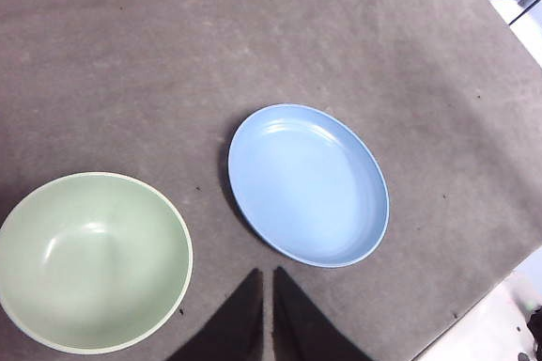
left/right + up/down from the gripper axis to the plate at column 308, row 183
Shift 0.044m right and 0.107m down.
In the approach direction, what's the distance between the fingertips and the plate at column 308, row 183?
0.354m along the approach axis.
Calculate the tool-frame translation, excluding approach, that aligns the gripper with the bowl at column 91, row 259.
The gripper should go 0.151m left and 0.121m down.
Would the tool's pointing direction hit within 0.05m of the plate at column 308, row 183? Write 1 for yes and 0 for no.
0
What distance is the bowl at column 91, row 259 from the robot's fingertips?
It measures 0.286m.
